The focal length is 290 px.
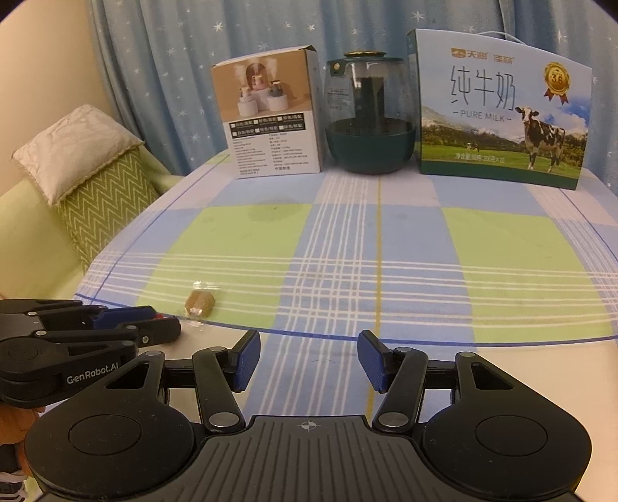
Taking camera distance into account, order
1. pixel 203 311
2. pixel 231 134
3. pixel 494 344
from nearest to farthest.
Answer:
pixel 494 344 < pixel 203 311 < pixel 231 134

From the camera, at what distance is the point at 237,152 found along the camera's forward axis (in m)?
0.40

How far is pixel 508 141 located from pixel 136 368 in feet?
1.42

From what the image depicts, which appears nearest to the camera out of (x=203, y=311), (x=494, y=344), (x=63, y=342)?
(x=63, y=342)

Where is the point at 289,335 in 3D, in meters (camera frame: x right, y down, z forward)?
(-0.013, 0.048, 0.201)

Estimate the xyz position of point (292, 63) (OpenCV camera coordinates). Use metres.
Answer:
(-0.019, -0.257, 0.302)

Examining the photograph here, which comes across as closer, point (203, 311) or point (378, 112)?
point (203, 311)

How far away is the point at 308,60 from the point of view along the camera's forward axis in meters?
0.30

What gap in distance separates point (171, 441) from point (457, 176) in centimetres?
40.8

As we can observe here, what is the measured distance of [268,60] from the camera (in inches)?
11.82

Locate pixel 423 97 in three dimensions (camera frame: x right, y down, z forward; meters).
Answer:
(0.143, -0.209, 0.294)

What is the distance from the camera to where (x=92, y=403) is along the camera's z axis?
0.05 m

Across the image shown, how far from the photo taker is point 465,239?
0.25 m

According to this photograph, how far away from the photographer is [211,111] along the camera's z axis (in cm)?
88.8

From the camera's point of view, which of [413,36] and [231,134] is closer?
[413,36]

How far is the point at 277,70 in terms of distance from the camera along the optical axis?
0.31 metres

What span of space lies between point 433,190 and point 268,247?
0.21m

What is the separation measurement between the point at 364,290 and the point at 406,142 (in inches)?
9.06

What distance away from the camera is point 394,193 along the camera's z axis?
1.075 ft

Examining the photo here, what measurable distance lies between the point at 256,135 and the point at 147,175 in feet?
2.71

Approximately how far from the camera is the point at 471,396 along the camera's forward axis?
0.06m

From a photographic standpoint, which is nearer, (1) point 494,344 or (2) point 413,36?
(1) point 494,344

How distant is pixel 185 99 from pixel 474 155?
0.98 meters
